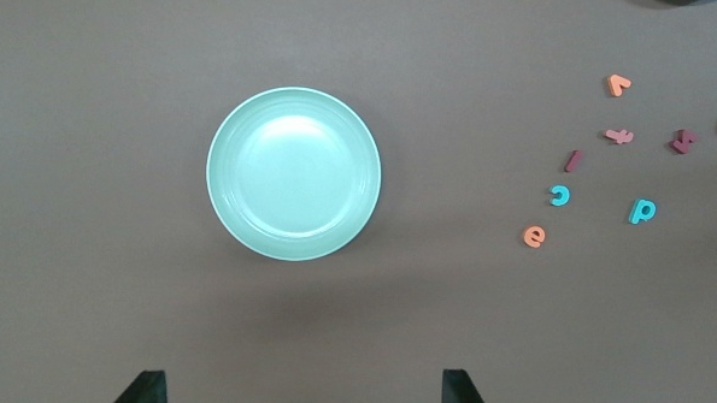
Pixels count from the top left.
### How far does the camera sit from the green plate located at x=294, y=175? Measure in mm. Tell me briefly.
Its depth is about 548 mm.

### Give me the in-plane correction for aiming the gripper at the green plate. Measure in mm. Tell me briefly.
About 38 mm left and 62 mm up.

